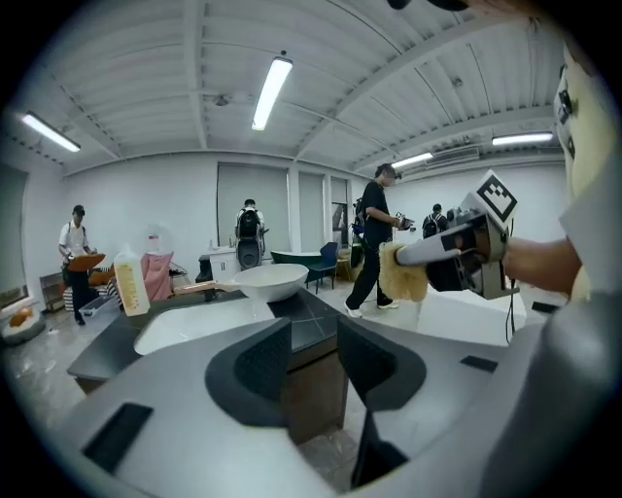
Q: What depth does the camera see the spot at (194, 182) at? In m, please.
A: approx. 2.36 m
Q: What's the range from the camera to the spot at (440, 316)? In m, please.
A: approx. 1.29 m
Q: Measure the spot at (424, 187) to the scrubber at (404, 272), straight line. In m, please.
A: approx. 4.80 m
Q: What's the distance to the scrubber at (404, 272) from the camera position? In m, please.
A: approx. 0.18 m
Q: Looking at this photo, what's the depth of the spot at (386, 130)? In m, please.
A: approx. 2.16 m
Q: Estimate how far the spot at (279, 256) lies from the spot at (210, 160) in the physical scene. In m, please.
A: approx. 2.52 m
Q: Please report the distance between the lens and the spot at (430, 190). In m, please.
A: approx. 3.33 m
